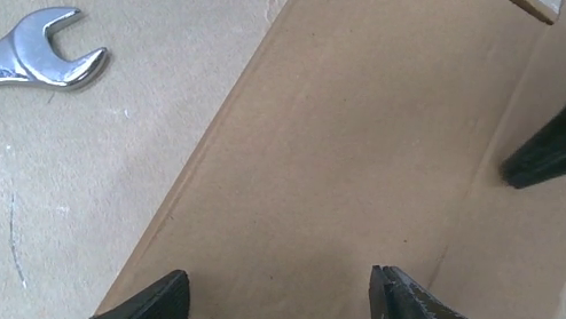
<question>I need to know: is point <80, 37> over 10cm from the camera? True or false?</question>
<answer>True</answer>
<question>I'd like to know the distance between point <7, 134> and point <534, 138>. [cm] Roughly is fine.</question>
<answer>19</answer>
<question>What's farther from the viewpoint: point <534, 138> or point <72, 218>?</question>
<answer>point <72, 218></answer>
